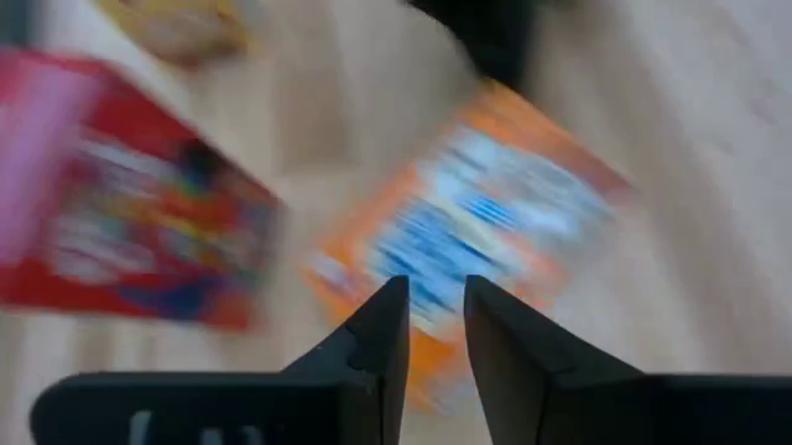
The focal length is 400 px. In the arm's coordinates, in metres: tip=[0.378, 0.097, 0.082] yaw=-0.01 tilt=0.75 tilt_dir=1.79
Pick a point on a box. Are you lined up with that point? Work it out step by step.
Box: at (139, 218)
Going straight down, the gripper lands at: (456, 325)
Error right in the picture ~ -0.101 m
Error up in the picture ~ 0.028 m
Picture right, in the arm's axes = (cos(yaw), sin(yaw)) = (cos(-0.01), sin(-0.01)) = (1.000, -0.010)
Picture up, in the arm's axes = (-sin(yaw), cos(yaw)) = (0.010, 1.000)
Move = error right * picture right + error up * picture up = -0.101 * (1.000, -0.010) + 0.028 * (0.010, 1.000) = (-0.101, 0.029) m
Goal = tip + move = (0.378, 0.097) + (-0.101, 0.029) = (0.277, 0.126) m
Distance to move = sqrt((-0.101)**2 + 0.029**2) = 0.105 m
Lined up (within 0.02 m)? 0.105 >= 0.02, so no
